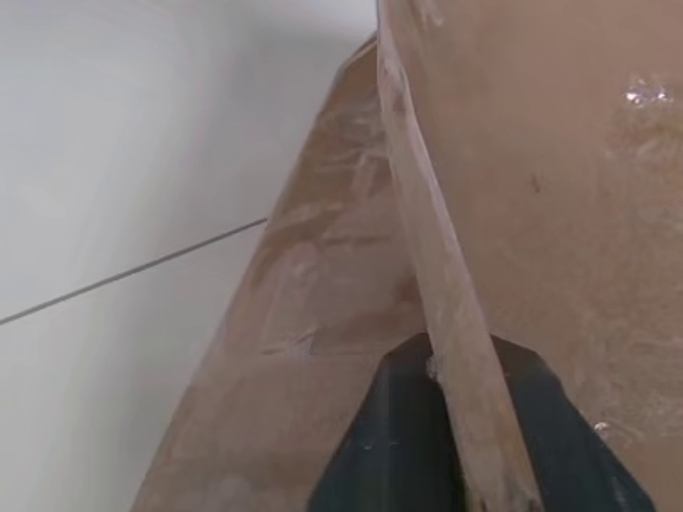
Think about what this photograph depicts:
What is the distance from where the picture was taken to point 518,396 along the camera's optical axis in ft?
0.216

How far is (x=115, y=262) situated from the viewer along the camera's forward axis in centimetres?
17.3

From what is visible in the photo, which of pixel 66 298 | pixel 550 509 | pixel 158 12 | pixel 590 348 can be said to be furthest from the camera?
pixel 158 12

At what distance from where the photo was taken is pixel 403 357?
0.243ft

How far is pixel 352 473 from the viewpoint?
0.062 meters

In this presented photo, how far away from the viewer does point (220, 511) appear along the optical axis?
0.100 meters

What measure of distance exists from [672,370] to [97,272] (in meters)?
0.133

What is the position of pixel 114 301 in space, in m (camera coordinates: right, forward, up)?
(-0.054, 0.163, -0.011)

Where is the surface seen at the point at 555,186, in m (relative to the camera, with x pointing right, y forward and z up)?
(0.044, 0.136, 0.014)

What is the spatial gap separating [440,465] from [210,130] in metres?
0.167

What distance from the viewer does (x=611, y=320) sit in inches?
4.57

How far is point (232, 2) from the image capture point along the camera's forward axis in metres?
0.266

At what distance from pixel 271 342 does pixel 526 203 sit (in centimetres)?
5.8

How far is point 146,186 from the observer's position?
193 mm

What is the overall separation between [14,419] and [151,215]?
6.5 cm

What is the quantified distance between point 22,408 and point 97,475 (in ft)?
0.098

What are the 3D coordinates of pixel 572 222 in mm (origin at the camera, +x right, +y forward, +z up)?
(46, 131, 7)

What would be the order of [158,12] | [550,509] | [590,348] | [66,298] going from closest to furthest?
[550,509] → [590,348] → [66,298] → [158,12]

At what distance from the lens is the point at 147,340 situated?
0.499 feet

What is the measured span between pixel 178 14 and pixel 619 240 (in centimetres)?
19.2

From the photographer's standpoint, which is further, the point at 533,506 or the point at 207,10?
the point at 207,10

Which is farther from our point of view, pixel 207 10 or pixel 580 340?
pixel 207 10

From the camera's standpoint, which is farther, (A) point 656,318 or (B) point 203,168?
(B) point 203,168
